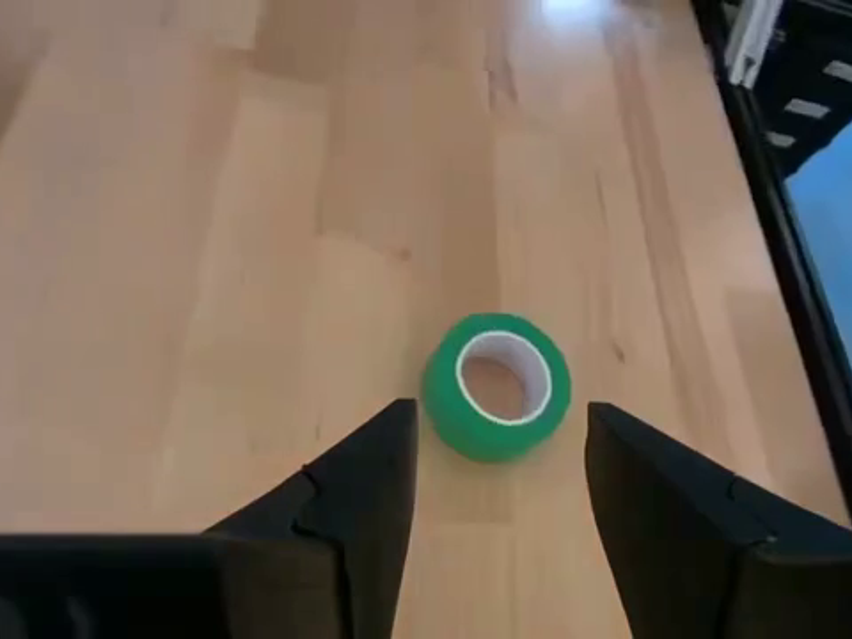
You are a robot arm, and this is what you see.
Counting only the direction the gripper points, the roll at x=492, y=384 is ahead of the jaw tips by 14.6 centimeters.
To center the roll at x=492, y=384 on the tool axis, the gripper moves 1.1 centimeters to the right and 6.2 centimeters down.
